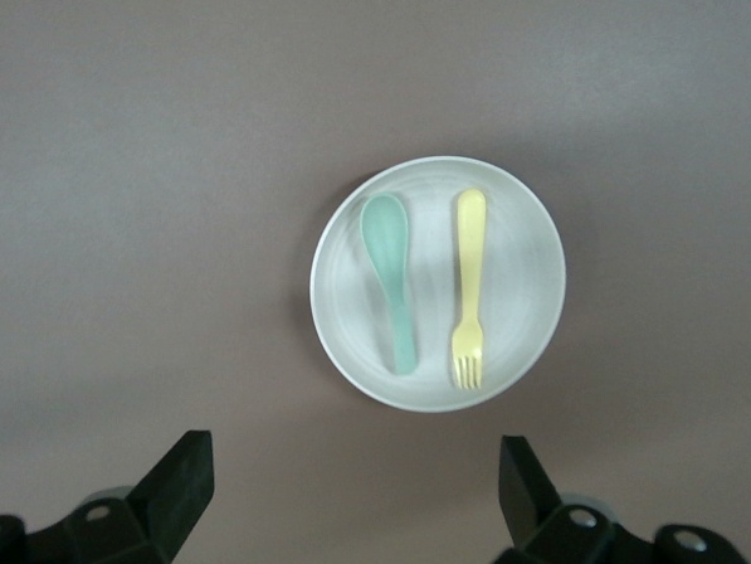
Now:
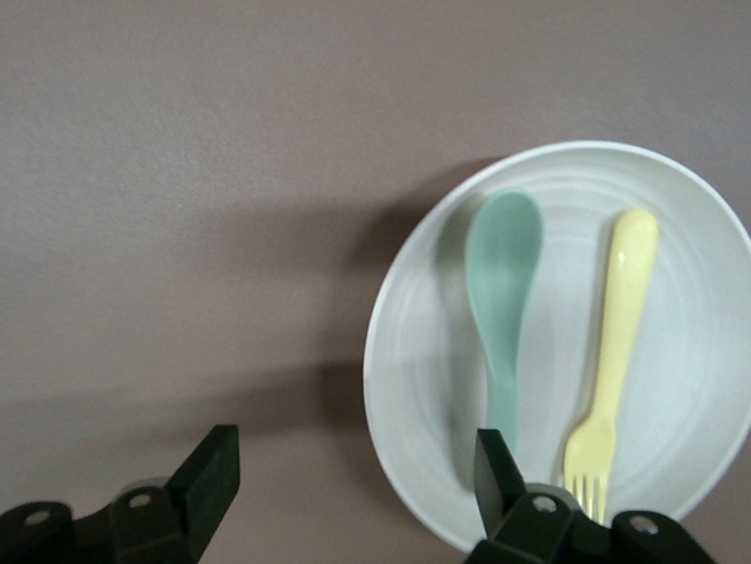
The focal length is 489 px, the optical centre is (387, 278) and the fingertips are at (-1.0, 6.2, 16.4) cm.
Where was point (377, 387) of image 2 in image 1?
[324, 320]
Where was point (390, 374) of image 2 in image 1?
[331, 312]
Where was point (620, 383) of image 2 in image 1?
[476, 297]
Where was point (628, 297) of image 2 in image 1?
[472, 245]
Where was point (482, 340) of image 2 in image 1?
[381, 283]
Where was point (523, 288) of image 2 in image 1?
[402, 251]
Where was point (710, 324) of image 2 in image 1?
[532, 252]
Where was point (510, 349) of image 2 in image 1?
[398, 287]
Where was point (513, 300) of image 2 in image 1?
[397, 258]
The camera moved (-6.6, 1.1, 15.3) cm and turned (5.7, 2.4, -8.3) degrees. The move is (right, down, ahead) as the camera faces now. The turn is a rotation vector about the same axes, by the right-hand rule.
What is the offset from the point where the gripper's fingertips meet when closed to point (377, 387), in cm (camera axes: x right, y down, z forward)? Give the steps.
Match in image 1: (324, 320)
Lens distortion: small
Corrected for the turn = (324, 320) rotated by (-5.7, -2.4, 8.3) degrees = (293, 359)
Disparity in x = 293 − 377 = -84 px
Pixels from centre = 293 − 387 = -94 px
Depth = (focal length × move right − pixels from centre × move ahead) / disparity = (489 × (-6.6) − (-94) × 15.3) / (-84) = (-3227.4 − (-1438.2)) / (-84) = -1789.2 / (-84) = 21.3 cm
Right of the camera = (x − centre x) × depth / focal length = (377 − 387) × 21.3 / 489 = -0.4 cm
Down from the camera = (y − centre y) × depth / focal length = (387 − 278) × 21.3 / 489 = 4.7 cm
From the fingertips = (right, down, depth) − fingertips = (-0.4, 4.7, 21.3) − (-1.0, 6.2, 16.4) = (0.6, -1.5, 4.9) cm
Between the fingers? no
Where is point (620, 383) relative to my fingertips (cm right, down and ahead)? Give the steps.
Match in image 1: (476, 297)
Lens distortion: small
Corrected for the turn = (476, 297) rotated by (-5.7, -2.4, 8.3) degrees = (449, 357)
Disparity in x = 449 − 620 = -171 px
Pixels from centre = 449 − 387 = 62 px
Depth = (focal length × move right − pixels from centre × move ahead) / disparity = (489 × (-6.6) − 62 × 15.3) / (-171) = (-3227.4 − 948.6) / (-171) = -4176 / (-171) = 24.4 cm
Right of the camera = (x − centre x) × depth / focal length = (620 − 387) × 24.4 / 489 = 11.6 cm
Down from the camera = (y − centre y) × depth / focal length = (383 − 278) × 24.4 / 489 = 5.2 cm
From the fingertips = (right, down, depth) − fingertips = (11.6, 5.2, 24.4) − (-1.0, 6.2, 16.4) = (12.6, -1.0, 8.0) cm
Between the fingers? no
